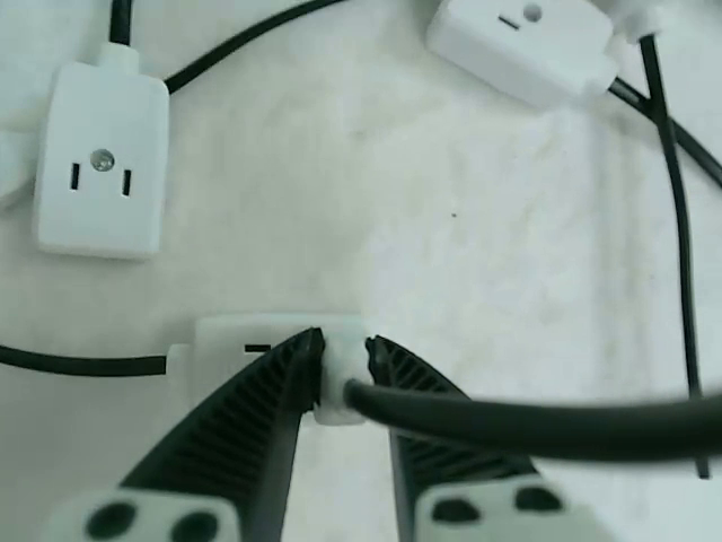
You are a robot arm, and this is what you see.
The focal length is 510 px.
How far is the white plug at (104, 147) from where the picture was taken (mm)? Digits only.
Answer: 129
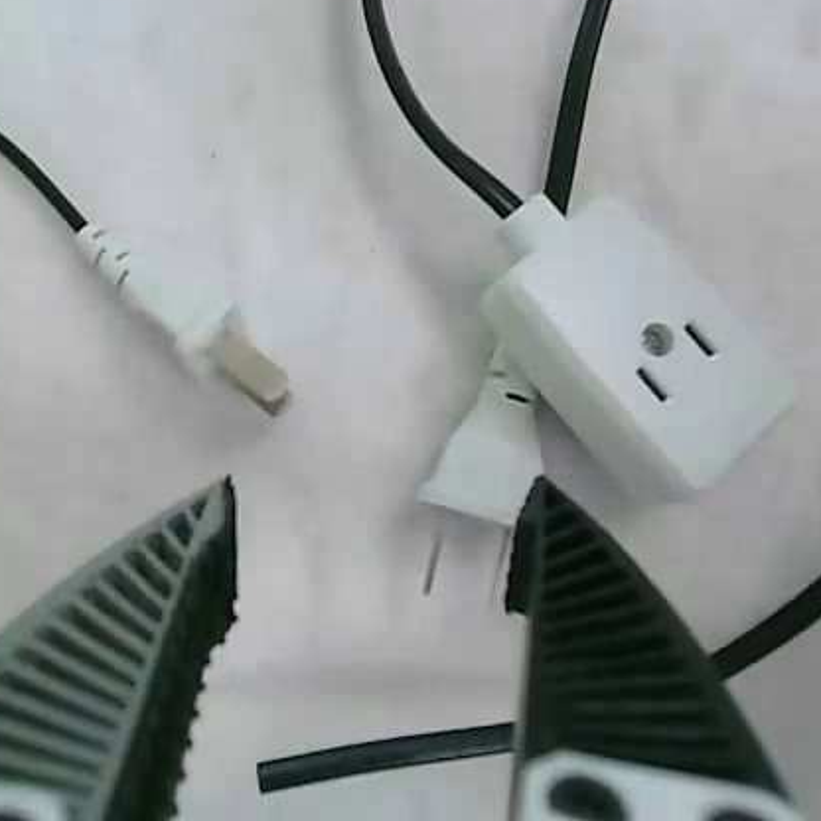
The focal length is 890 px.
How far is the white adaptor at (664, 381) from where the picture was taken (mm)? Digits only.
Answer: 147
